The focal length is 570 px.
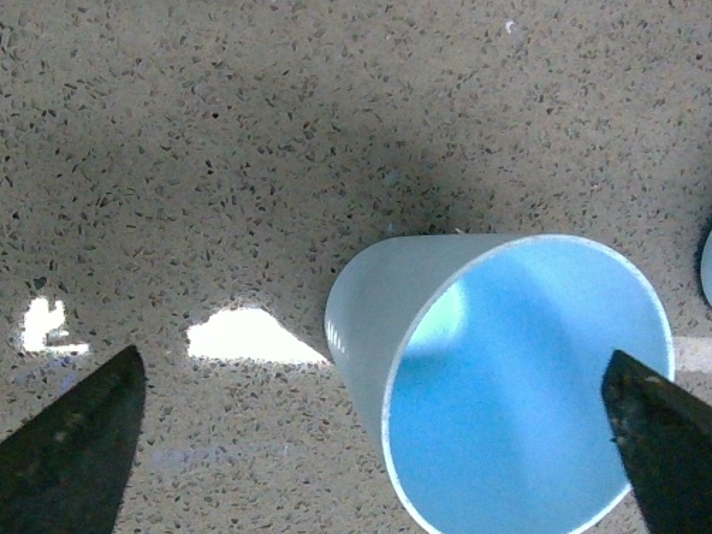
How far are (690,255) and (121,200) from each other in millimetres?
229

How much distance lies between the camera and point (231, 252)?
7.25 inches

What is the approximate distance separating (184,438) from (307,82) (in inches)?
4.94

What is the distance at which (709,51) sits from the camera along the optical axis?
0.241m

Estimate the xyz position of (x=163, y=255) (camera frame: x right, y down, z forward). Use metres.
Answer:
(-0.061, -0.004, 0.177)

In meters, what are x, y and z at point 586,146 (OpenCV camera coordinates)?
(0.089, -0.047, 0.224)

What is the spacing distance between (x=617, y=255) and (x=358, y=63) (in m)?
0.106

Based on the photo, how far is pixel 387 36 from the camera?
7.58 inches

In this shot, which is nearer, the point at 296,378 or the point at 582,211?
the point at 296,378

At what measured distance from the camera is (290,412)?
0.198 metres

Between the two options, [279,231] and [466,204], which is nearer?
[279,231]

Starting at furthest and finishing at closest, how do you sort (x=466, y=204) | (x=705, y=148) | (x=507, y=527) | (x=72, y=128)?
(x=705, y=148) → (x=466, y=204) → (x=72, y=128) → (x=507, y=527)

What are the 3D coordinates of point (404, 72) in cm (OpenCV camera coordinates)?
(1.6, -6.7, 19.6)

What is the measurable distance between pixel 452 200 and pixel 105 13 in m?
0.129

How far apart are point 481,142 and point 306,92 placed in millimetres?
67

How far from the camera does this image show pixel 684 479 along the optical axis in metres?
0.085

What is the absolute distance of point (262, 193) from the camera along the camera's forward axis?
0.185 m

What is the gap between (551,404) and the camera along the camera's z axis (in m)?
0.163

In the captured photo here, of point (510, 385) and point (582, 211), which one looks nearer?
point (510, 385)

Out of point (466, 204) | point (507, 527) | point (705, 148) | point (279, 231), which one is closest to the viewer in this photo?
point (507, 527)

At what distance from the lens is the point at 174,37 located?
17.0 centimetres

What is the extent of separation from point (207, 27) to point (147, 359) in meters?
0.107

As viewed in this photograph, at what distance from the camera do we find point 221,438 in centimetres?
19.1
